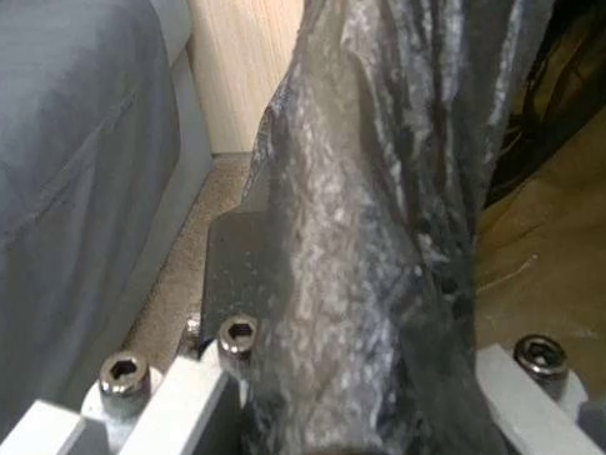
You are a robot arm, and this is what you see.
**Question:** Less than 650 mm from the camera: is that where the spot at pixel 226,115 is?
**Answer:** no

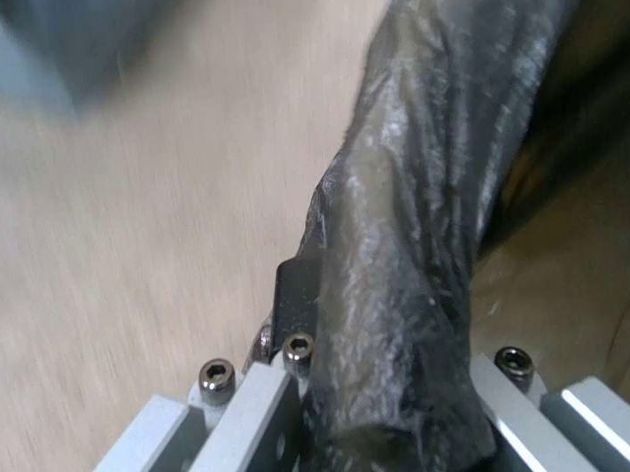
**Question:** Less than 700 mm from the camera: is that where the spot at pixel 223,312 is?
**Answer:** yes

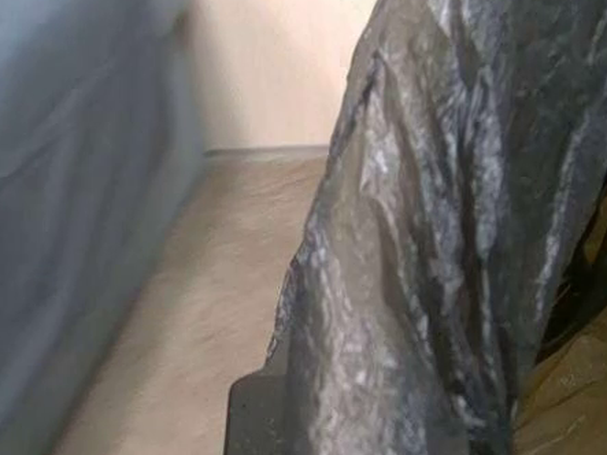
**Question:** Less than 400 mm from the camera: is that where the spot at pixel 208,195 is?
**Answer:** no

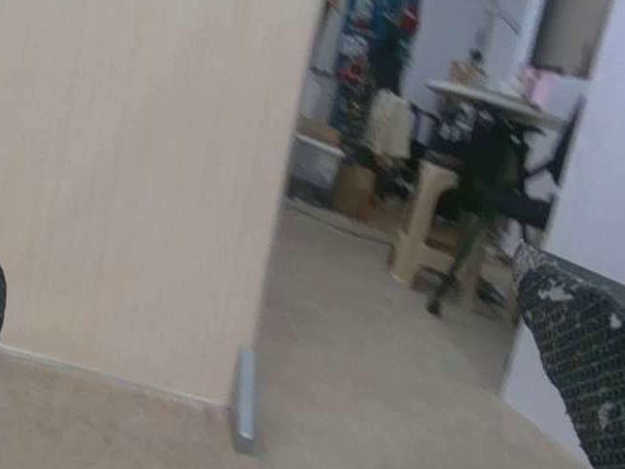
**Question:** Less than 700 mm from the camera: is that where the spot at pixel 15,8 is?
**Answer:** no

